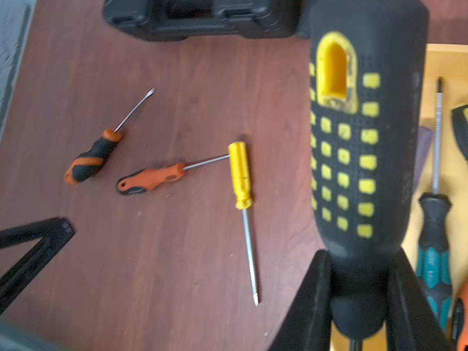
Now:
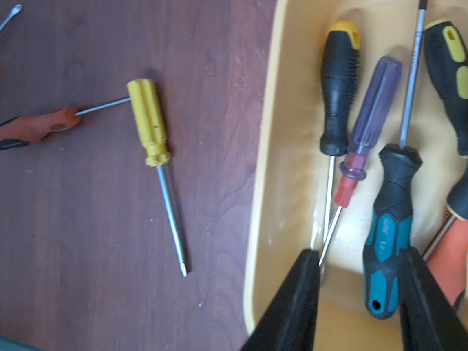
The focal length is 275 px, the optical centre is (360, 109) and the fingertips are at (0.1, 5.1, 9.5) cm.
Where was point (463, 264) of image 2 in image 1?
out of view
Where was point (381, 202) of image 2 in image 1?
[425, 238]
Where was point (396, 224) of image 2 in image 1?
[439, 256]
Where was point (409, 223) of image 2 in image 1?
[447, 255]
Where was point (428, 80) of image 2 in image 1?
[455, 145]
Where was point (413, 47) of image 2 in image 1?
[436, 118]
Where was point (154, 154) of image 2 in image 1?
[242, 199]
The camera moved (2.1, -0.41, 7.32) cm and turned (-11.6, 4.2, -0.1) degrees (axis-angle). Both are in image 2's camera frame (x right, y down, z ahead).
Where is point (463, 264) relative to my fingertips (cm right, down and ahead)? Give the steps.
Match in image 1: out of view, so can't triangulate
Depth by eye ≈ 17.5 cm
Right of the camera ≈ 6.6 cm
Down from the camera ≈ 9.2 cm
From the fingertips = (right, down, depth) − fingertips = (6.6, 9.2, 17.5) − (0.1, 5.1, 9.5) = (6.5, 4.1, 8.0) cm
Between the fingers? no
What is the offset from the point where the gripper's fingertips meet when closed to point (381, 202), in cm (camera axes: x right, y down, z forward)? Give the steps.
Match in image 1: (425, 238)
Lens distortion: small, but non-square pixels can throw off triangulation
Depth by eye ≈ 17.9 cm
Right of the camera ≈ 1.4 cm
Down from the camera ≈ 5.7 cm
From the fingertips = (right, down, depth) − fingertips = (1.4, 5.7, 17.9) − (0.1, 5.1, 9.5) = (1.3, 0.6, 8.4) cm
Between the fingers? no
